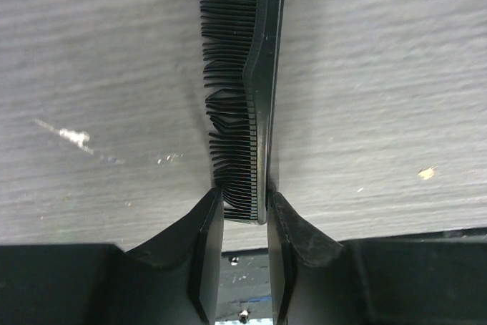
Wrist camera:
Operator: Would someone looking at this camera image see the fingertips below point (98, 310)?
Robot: no
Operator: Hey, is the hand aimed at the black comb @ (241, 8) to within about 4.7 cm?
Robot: no
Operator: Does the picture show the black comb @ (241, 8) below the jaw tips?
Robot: no
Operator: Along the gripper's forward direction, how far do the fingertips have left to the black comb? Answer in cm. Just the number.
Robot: 1.0
